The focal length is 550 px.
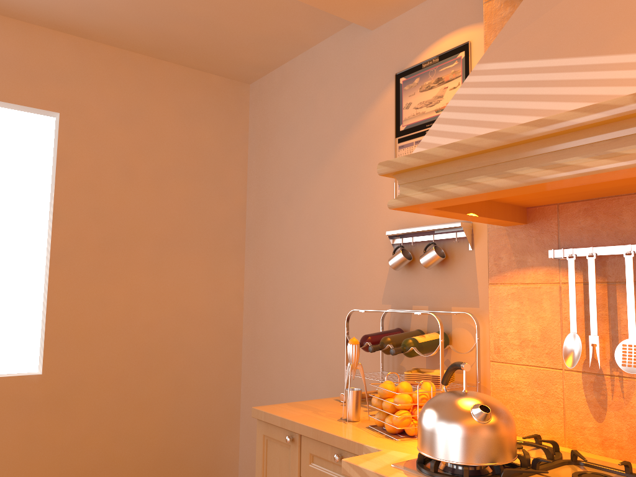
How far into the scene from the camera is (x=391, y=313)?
243cm

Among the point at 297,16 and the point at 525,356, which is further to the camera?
the point at 297,16

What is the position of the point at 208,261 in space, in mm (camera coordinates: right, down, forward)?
(-667, 139, 3371)

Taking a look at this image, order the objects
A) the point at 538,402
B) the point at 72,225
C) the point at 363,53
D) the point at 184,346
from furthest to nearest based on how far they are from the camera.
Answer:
the point at 184,346 → the point at 72,225 → the point at 363,53 → the point at 538,402

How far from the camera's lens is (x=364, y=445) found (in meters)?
1.61

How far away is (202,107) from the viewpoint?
3.43 metres

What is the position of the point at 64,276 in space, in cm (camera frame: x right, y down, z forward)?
(-132, 20, 287)

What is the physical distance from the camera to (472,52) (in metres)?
2.18

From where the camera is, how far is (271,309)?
3.23 m

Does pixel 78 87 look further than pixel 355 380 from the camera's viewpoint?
Yes

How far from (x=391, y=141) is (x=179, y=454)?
2.13 meters

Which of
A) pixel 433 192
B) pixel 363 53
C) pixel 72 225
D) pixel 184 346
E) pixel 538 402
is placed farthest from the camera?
pixel 184 346

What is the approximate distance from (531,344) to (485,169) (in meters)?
0.71

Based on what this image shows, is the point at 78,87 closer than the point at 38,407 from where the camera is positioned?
No

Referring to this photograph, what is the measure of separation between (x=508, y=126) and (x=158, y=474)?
275cm

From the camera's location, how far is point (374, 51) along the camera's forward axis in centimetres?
266

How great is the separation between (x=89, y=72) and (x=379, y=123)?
1648 millimetres

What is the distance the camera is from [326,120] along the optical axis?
2931 millimetres

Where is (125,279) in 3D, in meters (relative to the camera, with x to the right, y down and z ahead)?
(-1.07, 0.23, 3.06)

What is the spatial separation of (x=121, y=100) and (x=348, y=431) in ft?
7.55

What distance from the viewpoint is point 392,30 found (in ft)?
8.43

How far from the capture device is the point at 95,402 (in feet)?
9.57

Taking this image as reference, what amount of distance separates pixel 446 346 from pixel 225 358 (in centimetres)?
169
